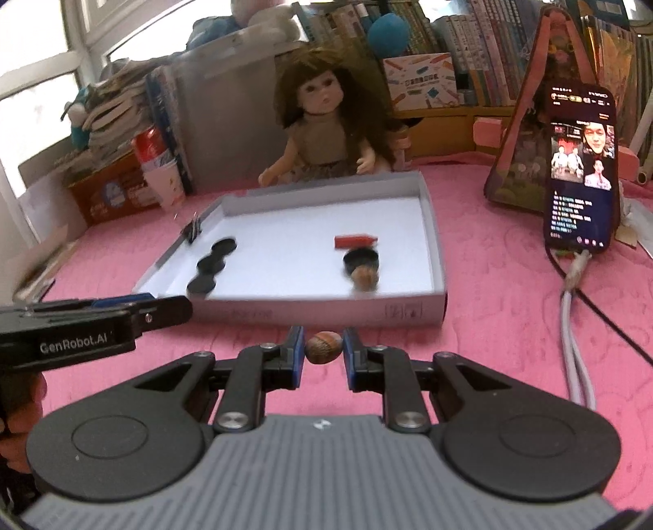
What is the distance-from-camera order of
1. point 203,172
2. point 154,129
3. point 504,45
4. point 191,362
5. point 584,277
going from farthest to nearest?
1. point 203,172
2. point 154,129
3. point 504,45
4. point 584,277
5. point 191,362

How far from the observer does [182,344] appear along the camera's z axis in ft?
0.824

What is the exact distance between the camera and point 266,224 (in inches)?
16.03

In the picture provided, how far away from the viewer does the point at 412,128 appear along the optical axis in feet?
1.518

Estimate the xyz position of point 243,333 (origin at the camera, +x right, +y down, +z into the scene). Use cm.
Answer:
(-6.8, 6.3, 25.0)

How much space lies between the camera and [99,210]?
67.7cm

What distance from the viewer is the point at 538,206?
29.1cm

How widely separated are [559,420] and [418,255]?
0.249 meters

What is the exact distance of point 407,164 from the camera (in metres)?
0.464

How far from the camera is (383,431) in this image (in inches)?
2.09

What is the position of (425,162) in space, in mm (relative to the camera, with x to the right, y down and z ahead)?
(173, -167, 477)

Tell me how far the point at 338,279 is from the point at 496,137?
0.270m

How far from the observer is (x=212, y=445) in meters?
0.047

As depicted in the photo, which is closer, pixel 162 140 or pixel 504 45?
pixel 504 45

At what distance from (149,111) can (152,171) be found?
148 mm

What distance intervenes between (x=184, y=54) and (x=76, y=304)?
0.552m

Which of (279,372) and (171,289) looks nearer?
(279,372)

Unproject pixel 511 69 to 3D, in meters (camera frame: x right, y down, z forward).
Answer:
(0.332, -0.338, 0.383)

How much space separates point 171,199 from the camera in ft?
1.827

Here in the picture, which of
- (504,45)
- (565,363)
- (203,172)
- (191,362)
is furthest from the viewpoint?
(203,172)

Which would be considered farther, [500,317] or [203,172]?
[203,172]

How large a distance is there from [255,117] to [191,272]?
33.1 centimetres

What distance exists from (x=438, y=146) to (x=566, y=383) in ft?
1.407
